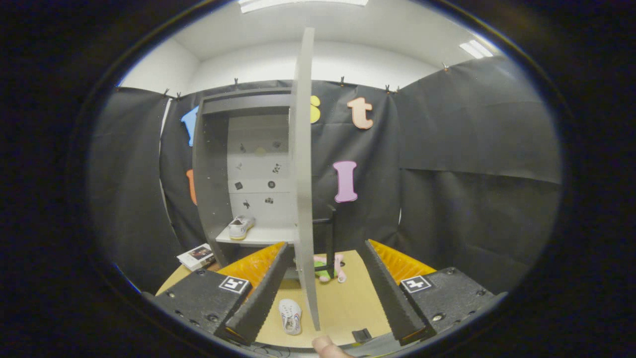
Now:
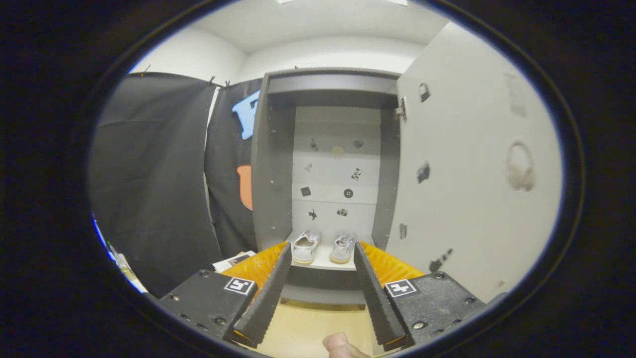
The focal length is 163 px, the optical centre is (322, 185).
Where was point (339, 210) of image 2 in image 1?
[266, 199]
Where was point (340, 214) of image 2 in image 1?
[267, 202]
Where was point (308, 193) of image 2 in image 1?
[240, 187]
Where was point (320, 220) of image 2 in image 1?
[253, 208]
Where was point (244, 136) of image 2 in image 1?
[191, 143]
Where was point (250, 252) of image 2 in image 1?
[205, 244]
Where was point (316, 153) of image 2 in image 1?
[245, 154]
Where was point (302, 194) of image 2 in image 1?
[236, 188]
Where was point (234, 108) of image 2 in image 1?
[183, 119]
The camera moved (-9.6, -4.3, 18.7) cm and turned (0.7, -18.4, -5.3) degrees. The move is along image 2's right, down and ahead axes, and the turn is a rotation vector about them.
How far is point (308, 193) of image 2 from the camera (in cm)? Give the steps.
Same point in image 1: (240, 187)
Lens distortion: too large to triangulate
Depth by eye: about 65.9 cm
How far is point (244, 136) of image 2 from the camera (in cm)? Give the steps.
Same point in image 1: (191, 143)
Lens distortion: too large to triangulate
Depth by eye: about 91.4 cm
